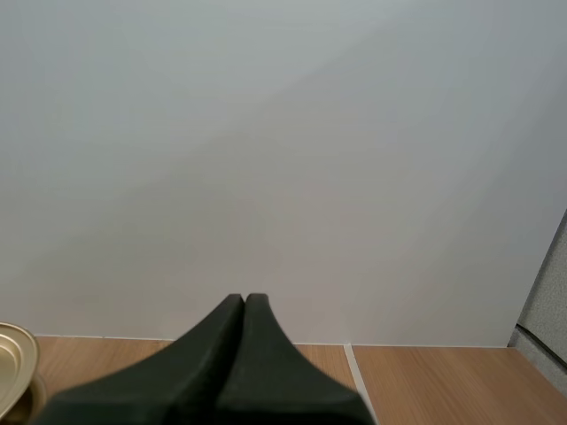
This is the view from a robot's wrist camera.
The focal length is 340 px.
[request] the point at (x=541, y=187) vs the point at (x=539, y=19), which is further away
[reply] the point at (x=541, y=187)
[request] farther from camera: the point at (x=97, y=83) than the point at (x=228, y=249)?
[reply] nope
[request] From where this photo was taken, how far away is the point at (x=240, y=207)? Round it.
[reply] 16 inches
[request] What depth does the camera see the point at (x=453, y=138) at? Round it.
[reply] 16 inches
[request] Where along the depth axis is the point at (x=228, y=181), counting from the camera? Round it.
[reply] 16 inches
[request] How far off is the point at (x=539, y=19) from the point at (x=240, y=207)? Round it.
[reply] 15 inches
